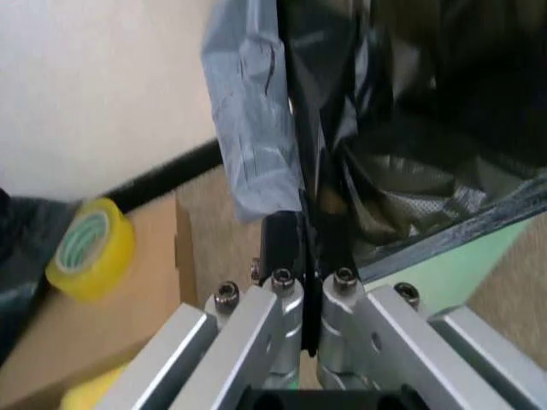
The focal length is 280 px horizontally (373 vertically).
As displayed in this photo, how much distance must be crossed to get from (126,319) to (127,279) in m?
0.048

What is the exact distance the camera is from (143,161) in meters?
0.547

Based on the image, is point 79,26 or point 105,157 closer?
point 79,26

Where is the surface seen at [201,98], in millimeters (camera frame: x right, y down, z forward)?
(-129, -148, 502)

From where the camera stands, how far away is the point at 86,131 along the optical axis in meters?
0.482

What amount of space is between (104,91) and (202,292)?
0.967ft

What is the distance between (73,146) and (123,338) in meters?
0.295

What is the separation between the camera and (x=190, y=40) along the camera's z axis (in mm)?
439

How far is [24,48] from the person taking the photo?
39.0 centimetres

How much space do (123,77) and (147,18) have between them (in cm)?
8.7

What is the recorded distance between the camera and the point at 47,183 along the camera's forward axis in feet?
1.701

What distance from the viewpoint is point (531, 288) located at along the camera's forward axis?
354 millimetres

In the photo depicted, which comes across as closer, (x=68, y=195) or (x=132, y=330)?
(x=132, y=330)

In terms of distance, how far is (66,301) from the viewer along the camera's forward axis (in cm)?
41.1

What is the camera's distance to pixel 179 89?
0.482 meters

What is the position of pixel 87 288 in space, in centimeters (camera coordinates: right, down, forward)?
(-26.1, 8.6, 38.6)

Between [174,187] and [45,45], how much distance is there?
0.860 ft

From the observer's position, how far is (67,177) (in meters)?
0.524

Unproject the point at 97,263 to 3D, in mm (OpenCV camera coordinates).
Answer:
(-244, 59, 381)

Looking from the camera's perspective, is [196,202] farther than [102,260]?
Yes

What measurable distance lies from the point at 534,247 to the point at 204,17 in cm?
53.1
